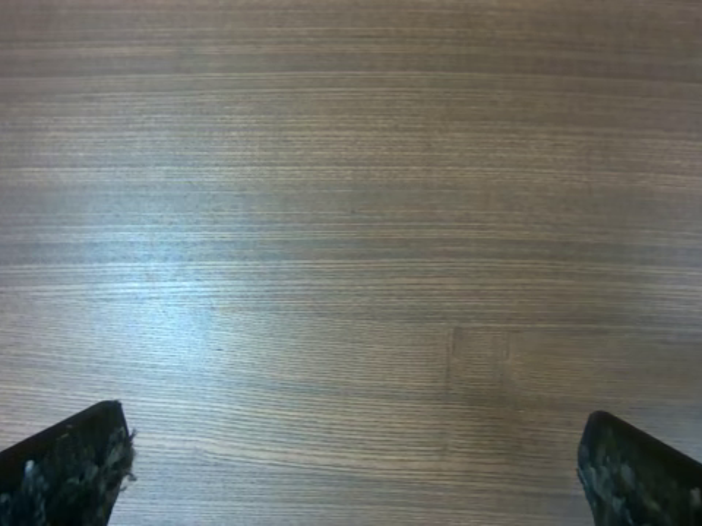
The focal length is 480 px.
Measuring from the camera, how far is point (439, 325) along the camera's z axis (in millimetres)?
319

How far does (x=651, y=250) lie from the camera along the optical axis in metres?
0.320

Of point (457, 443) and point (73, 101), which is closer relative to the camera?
point (457, 443)

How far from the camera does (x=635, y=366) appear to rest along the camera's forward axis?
1.016 feet

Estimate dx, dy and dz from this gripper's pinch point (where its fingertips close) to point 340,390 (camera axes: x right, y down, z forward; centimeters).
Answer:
(-0.8, 5.1, 22.1)

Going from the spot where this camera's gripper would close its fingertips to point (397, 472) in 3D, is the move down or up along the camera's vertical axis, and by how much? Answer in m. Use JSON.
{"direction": "down", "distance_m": 0.103}

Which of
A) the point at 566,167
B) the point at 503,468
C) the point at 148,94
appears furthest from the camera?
the point at 148,94

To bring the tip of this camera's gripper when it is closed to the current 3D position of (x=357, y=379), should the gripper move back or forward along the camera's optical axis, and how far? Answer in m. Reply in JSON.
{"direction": "forward", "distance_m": 0.221}

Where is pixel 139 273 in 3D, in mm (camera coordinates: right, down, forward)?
(-148, 8, 333)

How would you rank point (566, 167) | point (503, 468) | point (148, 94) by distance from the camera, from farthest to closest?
point (148, 94) > point (566, 167) > point (503, 468)

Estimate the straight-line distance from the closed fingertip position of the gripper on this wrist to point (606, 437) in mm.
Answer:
47

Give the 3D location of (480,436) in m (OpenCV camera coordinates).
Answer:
(0.085, 0.114, 0.308)

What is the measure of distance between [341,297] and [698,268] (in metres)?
0.245

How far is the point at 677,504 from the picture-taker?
67mm

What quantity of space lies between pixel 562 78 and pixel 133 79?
31.7cm

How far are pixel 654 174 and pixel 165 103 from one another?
356 mm

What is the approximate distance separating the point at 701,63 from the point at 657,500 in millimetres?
385

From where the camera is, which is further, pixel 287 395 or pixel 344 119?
pixel 344 119

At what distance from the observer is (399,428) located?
12.23 inches

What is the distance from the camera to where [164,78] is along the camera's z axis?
35.5 cm

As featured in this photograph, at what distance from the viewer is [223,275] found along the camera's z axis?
0.331m

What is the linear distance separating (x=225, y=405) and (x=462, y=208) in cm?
21.0

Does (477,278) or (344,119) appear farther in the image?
(344,119)

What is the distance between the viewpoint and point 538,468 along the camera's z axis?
30.3cm

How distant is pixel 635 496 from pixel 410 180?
0.276m

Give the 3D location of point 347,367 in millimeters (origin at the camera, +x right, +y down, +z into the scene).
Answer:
(-2, 70, 318)

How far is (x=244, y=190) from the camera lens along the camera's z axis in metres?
0.339
